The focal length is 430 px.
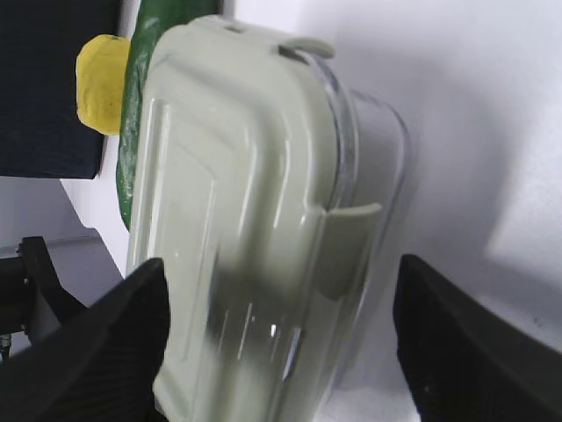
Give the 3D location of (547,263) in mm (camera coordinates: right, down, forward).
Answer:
(66, 17, 109)

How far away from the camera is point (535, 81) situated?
11.0 centimetres

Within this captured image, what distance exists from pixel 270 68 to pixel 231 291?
5.8 cm

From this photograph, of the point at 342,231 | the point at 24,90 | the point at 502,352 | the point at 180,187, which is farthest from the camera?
the point at 24,90

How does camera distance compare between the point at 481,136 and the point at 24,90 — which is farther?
the point at 24,90

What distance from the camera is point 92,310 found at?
0.09 metres

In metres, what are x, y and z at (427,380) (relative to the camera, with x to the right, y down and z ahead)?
(0.033, 0.042, 0.100)

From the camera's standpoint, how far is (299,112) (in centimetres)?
9.6

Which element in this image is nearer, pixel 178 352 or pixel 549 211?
pixel 549 211

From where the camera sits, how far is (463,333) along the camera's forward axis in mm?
82

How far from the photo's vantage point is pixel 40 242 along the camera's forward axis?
1.964ft

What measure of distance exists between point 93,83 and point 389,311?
23.7 cm

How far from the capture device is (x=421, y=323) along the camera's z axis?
0.10m

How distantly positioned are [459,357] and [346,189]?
1.62 inches

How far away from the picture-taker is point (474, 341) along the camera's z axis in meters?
0.08

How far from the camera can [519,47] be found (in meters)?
0.11

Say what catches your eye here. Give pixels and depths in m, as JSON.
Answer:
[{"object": "box", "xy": [238, 203], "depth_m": 0.109}]

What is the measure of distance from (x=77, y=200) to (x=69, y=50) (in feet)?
0.69
